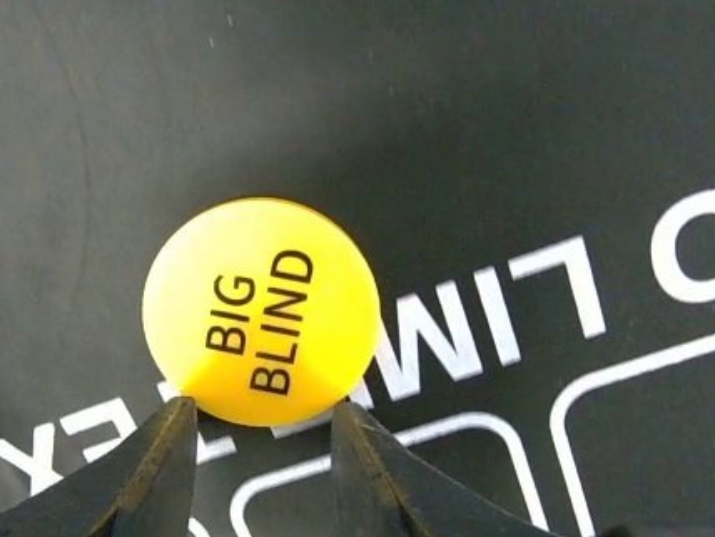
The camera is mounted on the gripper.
How wide must the gripper open to fit around the yellow button at (261, 311) (millimeters)?
49
Camera distance of the yellow button at (261, 311) (millimeters)?
135
